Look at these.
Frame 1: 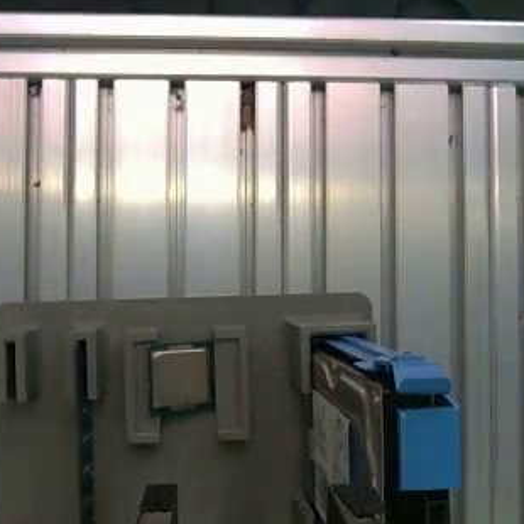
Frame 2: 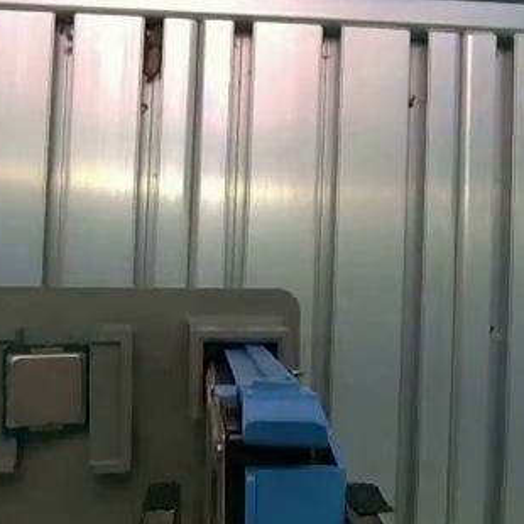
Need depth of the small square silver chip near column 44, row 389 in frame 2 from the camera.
275 millimeters

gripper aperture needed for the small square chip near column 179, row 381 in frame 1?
31 millimeters

